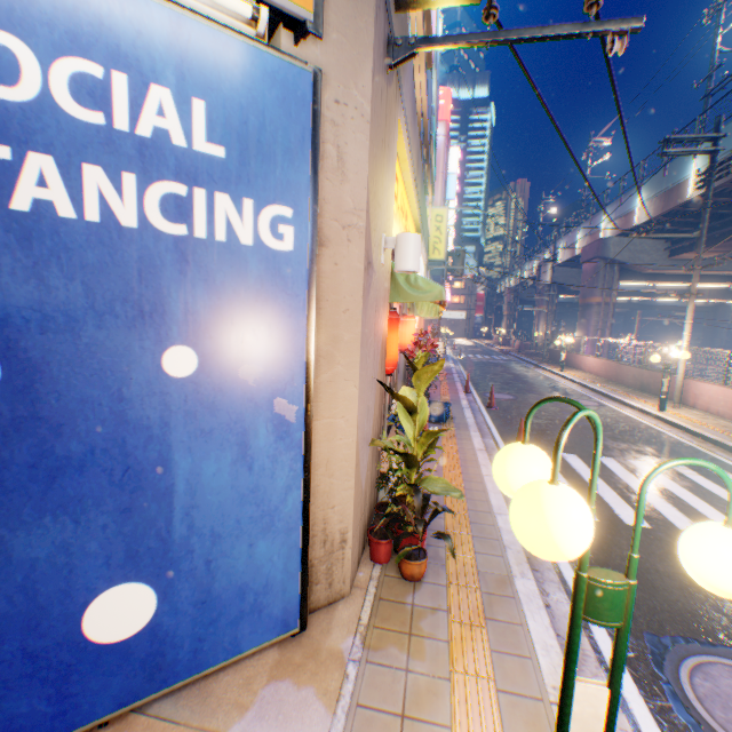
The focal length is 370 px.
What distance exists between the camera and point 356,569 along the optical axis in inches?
154

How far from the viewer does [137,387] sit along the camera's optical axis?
87.1 inches

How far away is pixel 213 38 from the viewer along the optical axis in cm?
220

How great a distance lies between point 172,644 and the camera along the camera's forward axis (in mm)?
2521

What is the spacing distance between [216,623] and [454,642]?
1971 mm

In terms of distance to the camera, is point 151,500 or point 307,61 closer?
point 151,500

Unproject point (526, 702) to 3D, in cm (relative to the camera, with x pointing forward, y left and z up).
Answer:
(268, -117, -246)

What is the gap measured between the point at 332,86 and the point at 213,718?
15.3ft

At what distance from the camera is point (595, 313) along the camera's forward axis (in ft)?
88.7

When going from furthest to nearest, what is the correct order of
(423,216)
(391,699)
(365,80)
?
(423,216) > (365,80) > (391,699)

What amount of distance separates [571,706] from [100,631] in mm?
2651

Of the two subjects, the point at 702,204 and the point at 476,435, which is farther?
the point at 702,204

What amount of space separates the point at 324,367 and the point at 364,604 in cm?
234

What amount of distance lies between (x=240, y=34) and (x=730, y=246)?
95.3 feet

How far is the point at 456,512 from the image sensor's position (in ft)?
17.4

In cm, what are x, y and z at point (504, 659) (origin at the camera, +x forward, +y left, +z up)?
(302, -114, -242)

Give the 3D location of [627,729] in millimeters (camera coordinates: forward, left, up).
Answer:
(2715, -1939, -2694)

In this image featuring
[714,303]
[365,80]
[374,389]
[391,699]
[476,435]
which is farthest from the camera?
[714,303]

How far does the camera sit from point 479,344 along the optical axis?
178ft

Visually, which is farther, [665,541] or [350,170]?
[665,541]

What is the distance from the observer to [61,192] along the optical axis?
75.2 inches

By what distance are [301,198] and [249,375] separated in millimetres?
1320

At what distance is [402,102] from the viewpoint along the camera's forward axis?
4.97 m
